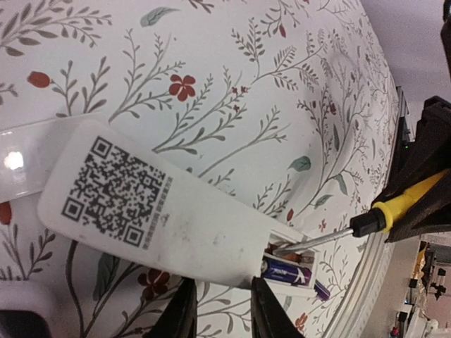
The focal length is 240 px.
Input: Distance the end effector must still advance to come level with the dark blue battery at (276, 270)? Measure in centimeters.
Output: Approx. 1.2 centimeters
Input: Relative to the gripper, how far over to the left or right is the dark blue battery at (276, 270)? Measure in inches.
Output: Right: 1.0 inches
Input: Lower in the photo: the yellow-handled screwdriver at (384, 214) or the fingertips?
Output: The fingertips
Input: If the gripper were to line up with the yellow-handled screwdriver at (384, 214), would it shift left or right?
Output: Right
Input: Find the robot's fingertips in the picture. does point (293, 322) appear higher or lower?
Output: Lower
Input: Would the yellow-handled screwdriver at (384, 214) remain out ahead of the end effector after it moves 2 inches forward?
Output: No
